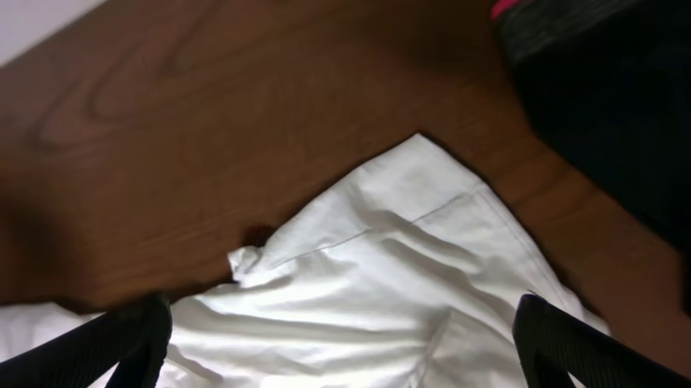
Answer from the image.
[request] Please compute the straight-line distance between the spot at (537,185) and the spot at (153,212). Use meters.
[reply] Roughly 0.337 meters.
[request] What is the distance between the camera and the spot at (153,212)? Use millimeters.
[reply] 342 millimeters or so.
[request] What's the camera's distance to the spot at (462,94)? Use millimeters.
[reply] About 259 millimeters from the camera.
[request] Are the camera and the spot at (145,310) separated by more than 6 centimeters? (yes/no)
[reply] Yes.
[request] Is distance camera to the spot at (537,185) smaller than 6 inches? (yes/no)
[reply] No.
